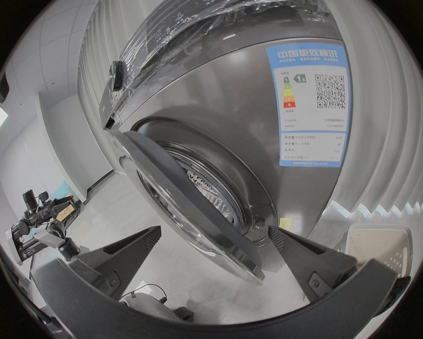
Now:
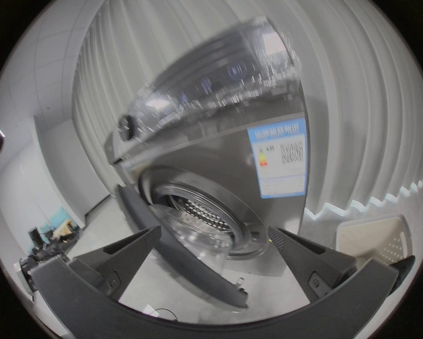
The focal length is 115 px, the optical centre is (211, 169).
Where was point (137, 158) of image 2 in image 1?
[125, 113]
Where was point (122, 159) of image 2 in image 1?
[114, 120]
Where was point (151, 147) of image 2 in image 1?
[139, 94]
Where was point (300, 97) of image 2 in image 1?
moved
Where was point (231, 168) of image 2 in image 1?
[239, 111]
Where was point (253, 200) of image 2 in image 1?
[266, 169]
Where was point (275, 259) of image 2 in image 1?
[274, 254]
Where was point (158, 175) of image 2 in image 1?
[146, 133]
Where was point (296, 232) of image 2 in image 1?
[312, 224]
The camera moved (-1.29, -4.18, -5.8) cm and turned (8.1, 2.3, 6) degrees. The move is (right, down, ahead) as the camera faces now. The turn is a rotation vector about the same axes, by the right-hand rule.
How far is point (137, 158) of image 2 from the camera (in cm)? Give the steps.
Same point in image 1: (125, 113)
Lens distortion: too large to triangulate
Depth by eye ≈ 25.5 cm
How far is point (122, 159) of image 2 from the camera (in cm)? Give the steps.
Same point in image 1: (114, 120)
Lens distortion: too large to triangulate
Depth by eye ≈ 30.4 cm
